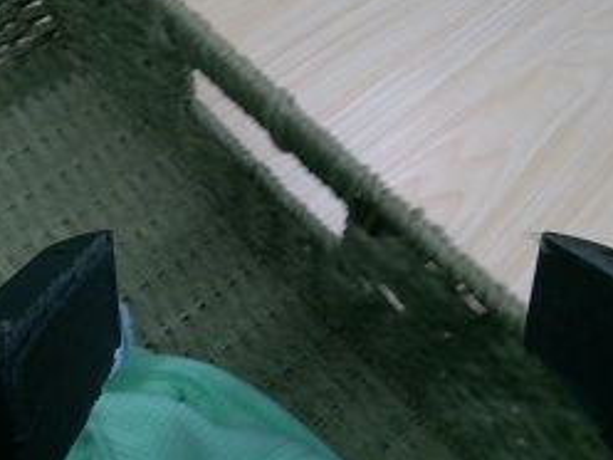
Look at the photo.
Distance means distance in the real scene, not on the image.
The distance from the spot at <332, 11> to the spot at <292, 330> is 21.2 centimetres.
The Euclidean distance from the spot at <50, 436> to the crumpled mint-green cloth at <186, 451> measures 10.2 centimetres.
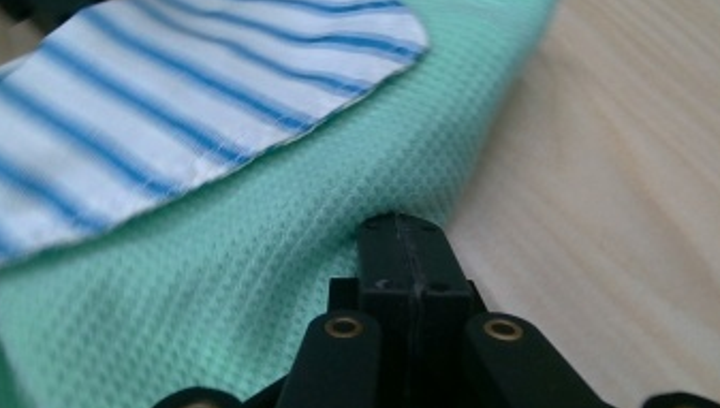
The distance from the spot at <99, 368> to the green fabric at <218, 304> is 2.4 centimetres.
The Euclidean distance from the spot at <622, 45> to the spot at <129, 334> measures 16.6 centimetres.
